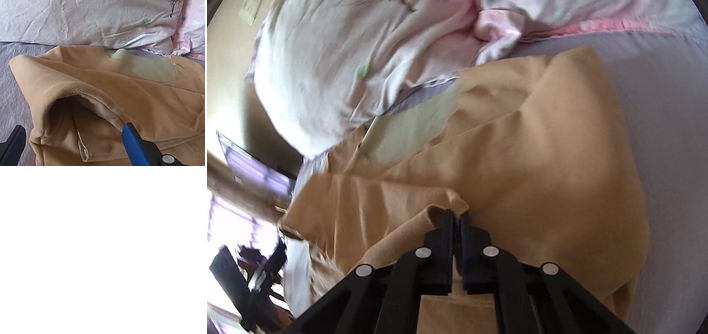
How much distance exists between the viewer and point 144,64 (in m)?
0.337

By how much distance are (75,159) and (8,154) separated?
90 mm

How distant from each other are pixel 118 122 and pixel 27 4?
0.723 feet

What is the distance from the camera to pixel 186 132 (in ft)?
0.686

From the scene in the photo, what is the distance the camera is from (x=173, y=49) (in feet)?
1.334

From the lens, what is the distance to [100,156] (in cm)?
16.3

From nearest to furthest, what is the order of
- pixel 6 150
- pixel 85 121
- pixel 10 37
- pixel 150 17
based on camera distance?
1. pixel 6 150
2. pixel 85 121
3. pixel 10 37
4. pixel 150 17

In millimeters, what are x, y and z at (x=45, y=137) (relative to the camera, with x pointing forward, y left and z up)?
(151, 54, -54)

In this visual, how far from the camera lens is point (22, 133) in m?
0.100

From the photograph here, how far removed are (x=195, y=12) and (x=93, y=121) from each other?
40.2 cm

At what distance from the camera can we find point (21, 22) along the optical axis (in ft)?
0.799

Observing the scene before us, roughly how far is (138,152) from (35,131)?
0.327 ft

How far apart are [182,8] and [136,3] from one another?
202 millimetres

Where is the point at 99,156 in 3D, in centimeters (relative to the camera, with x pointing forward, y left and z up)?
(16.3, 0.1, -7.6)

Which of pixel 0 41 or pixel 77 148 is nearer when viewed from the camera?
pixel 77 148

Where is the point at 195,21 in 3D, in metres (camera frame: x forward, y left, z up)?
(0.388, -0.260, 0.163)

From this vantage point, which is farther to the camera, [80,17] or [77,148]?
[80,17]

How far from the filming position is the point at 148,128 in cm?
19.5

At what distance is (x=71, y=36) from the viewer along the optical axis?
0.944 feet

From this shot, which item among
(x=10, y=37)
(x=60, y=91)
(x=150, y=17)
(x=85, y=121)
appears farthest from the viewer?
(x=150, y=17)

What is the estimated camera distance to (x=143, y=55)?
366 mm

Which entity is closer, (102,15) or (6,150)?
(6,150)

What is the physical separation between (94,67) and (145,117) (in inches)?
4.68
